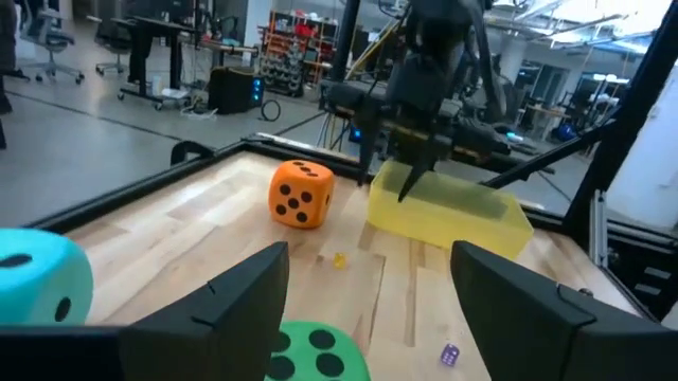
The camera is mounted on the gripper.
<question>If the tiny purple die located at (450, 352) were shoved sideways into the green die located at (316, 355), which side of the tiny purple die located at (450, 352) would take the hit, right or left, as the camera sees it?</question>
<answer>left</answer>
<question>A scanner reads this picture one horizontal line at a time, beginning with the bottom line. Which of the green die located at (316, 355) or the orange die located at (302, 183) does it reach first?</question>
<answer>the green die</answer>
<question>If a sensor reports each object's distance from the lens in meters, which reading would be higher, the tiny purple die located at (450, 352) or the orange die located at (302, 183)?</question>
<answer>the orange die</answer>
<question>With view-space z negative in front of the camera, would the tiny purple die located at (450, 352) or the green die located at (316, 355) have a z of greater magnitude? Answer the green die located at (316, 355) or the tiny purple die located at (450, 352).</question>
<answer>the tiny purple die</answer>
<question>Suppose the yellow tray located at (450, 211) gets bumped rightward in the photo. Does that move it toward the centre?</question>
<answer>no</answer>
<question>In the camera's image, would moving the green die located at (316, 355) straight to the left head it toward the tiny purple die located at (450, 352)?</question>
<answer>no</answer>
